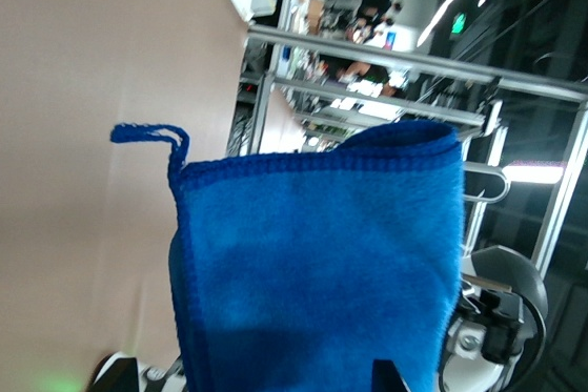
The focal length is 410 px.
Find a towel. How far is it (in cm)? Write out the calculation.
Location: (316, 262)
Edges: (174, 302), (455, 298)
Apparent size = sqrt((455 - 174)**2 + (302 - 298)**2) = 281 px
True size ~ 11.5 cm
Depth = focal length * true size / apparent size = 410 * 11.5 / 281 = 16.8 cm
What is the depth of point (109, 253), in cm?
80.7
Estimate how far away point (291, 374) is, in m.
0.162
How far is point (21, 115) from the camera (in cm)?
50.7
